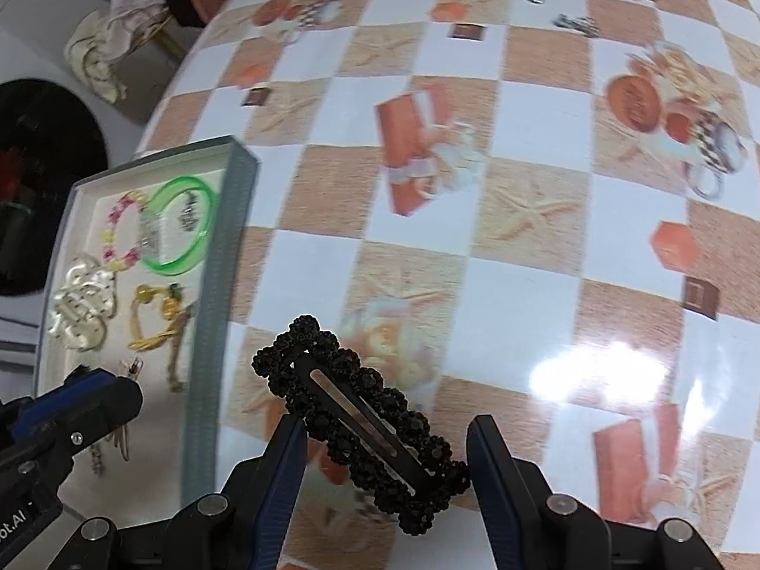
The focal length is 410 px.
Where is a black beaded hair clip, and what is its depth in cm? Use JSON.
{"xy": [409, 472], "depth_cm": 11.5}
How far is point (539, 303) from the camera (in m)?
0.209
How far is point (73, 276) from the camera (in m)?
0.280
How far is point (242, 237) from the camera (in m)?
0.269
